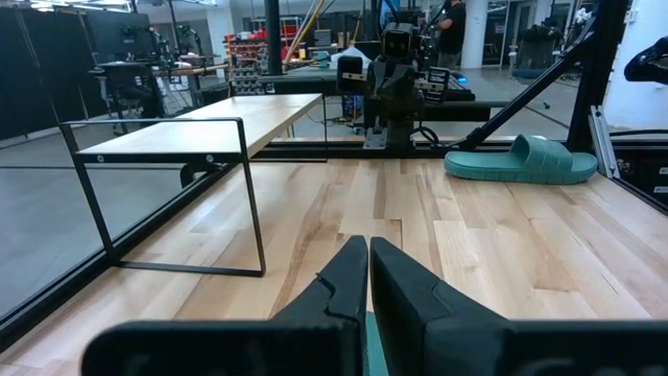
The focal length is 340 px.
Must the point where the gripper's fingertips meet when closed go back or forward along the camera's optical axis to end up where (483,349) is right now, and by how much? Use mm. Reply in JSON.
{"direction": "back", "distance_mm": 69}

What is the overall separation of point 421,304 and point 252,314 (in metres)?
0.342

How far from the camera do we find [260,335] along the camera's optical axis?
0.036m

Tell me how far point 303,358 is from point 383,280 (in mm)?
50

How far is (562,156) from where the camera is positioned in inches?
23.72

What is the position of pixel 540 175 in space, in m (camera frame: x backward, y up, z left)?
(-0.609, 0.027, -0.368)

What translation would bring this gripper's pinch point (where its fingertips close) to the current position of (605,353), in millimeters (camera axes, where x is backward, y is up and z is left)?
(74, 2, -19)

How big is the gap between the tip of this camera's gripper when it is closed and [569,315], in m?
0.345

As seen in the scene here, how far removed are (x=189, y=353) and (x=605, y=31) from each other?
81.5cm

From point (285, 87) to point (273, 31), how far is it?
179 millimetres

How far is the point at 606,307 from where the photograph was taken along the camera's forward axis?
346mm

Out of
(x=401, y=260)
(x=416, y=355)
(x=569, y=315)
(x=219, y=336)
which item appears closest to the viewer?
(x=219, y=336)

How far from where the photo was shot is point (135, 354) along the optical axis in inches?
1.42

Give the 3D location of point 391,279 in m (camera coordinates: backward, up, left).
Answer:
(-0.077, -0.020, -0.012)

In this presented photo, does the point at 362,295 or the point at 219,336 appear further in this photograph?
the point at 362,295

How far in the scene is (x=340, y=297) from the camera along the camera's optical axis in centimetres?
6.6

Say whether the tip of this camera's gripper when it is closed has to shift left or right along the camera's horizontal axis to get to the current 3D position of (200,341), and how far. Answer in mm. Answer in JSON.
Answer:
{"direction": "left", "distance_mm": 24}

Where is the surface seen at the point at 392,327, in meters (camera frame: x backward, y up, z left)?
(-0.077, -0.031, -0.013)

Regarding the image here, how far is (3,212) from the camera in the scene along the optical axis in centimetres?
218.9

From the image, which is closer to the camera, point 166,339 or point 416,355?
point 166,339

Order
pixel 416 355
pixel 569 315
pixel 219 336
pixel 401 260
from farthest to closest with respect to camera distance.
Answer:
pixel 569 315, pixel 401 260, pixel 416 355, pixel 219 336

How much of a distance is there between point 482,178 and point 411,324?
61.7cm

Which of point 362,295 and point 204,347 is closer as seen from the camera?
point 204,347

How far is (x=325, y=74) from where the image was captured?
1208mm

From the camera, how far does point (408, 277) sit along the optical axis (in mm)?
76

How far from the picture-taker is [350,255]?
0.090 m
